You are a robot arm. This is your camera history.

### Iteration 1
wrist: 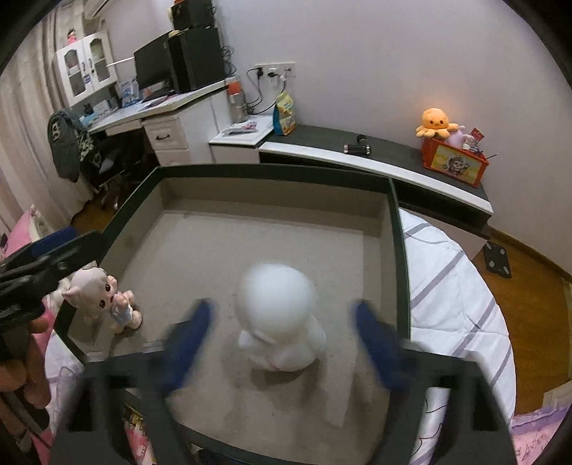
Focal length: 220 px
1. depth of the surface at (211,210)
262 mm

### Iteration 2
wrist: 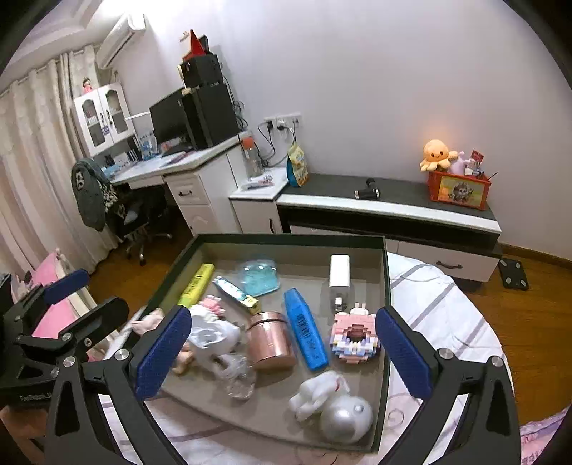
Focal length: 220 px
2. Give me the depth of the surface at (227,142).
1170 mm
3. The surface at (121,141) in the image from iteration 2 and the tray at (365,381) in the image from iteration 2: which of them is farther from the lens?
the surface at (121,141) in the image from iteration 2
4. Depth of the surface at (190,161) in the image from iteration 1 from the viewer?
1022 mm
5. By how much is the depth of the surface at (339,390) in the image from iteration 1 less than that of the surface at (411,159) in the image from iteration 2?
873 mm
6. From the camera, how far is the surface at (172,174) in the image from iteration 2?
1114 mm
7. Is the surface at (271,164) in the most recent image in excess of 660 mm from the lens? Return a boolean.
true
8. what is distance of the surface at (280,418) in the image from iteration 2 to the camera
167 mm
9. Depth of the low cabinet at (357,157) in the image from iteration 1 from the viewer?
894 mm
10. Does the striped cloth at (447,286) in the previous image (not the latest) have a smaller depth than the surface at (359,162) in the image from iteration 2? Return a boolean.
true
